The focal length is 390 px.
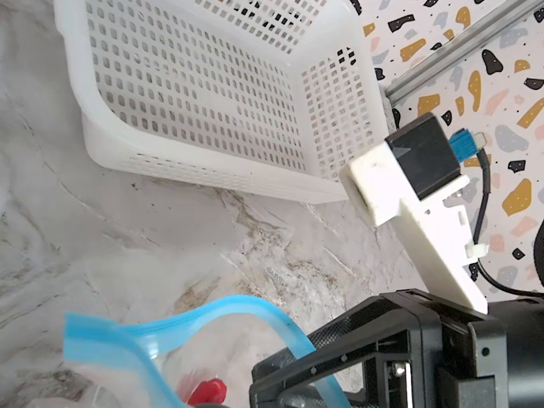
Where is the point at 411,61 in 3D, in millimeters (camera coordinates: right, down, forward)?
(268, -246, 767)

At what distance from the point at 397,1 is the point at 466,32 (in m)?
0.18

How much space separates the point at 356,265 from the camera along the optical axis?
53.8cm

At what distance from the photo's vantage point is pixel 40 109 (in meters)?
0.34

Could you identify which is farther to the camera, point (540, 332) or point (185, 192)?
point (185, 192)

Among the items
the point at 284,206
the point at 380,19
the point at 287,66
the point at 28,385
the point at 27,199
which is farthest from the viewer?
the point at 380,19

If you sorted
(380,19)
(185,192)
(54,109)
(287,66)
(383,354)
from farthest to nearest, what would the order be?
1. (380,19)
2. (287,66)
3. (185,192)
4. (54,109)
5. (383,354)

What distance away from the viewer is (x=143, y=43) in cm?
43.0

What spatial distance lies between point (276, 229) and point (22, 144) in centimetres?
24.2

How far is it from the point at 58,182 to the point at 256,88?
26.6cm

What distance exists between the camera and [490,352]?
5.31 inches

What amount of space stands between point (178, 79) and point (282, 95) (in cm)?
15.6

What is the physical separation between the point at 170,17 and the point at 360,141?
245 millimetres

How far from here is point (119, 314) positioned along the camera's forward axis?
0.32 metres

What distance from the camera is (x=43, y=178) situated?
1.060ft

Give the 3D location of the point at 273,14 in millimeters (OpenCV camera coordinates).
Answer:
(7, -208, 521)

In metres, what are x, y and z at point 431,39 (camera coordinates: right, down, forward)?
(0.289, -0.268, 0.724)

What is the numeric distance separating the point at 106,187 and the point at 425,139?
273mm

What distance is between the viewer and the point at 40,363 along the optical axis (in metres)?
0.27

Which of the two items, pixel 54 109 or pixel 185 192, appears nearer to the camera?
pixel 54 109

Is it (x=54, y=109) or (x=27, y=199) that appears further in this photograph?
(x=54, y=109)

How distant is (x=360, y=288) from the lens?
52.4 cm

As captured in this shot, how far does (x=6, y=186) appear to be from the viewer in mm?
306
